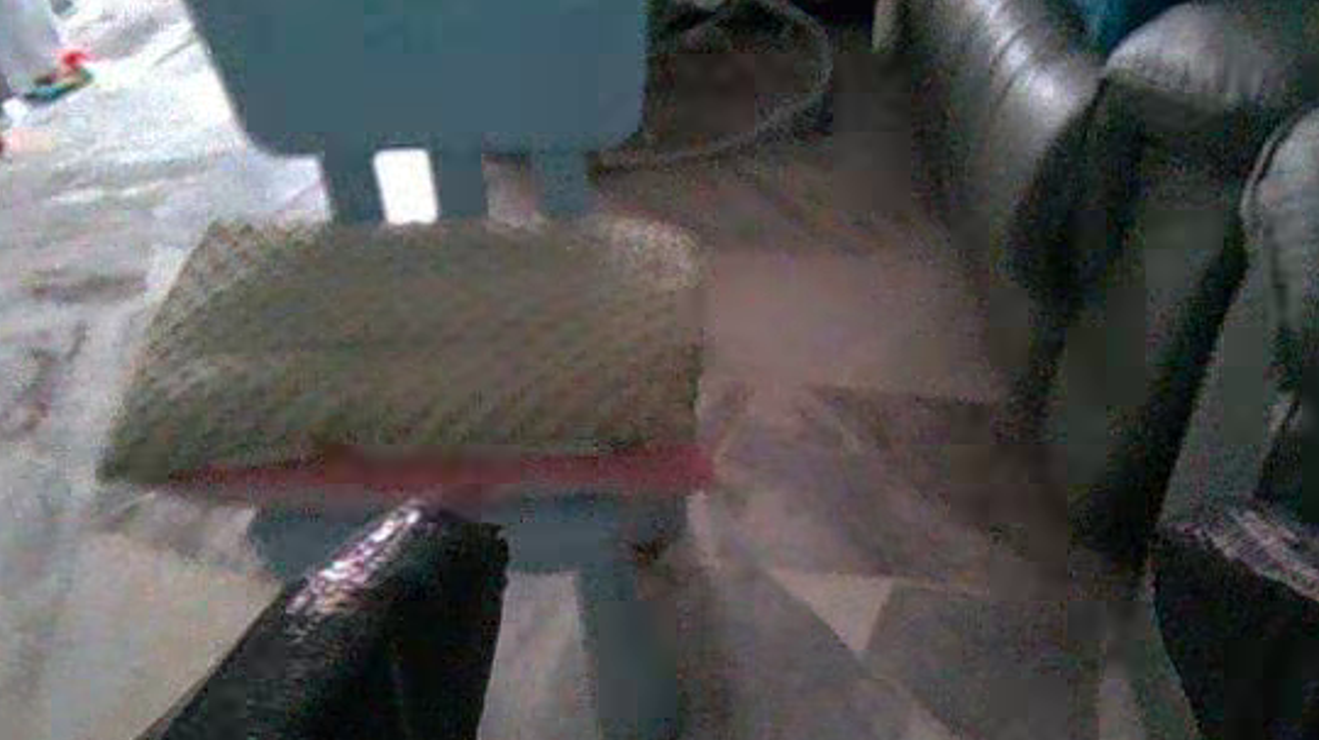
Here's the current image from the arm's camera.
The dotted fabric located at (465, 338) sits 71.8 cm from the camera.
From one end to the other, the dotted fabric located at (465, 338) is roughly 41.5 cm.
